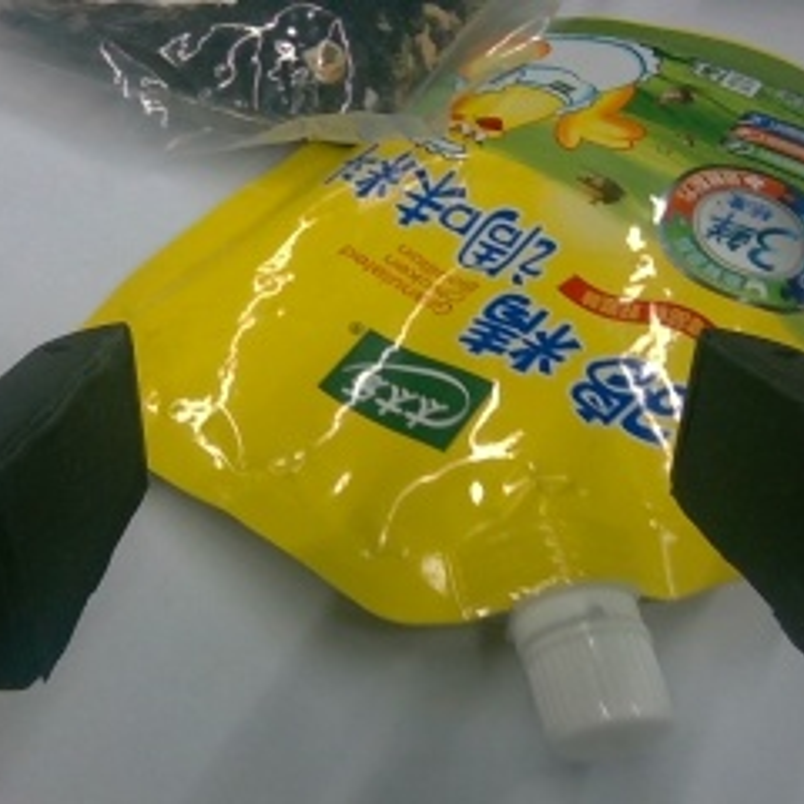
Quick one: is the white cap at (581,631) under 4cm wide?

Yes.

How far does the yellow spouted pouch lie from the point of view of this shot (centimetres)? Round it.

Around 16cm.

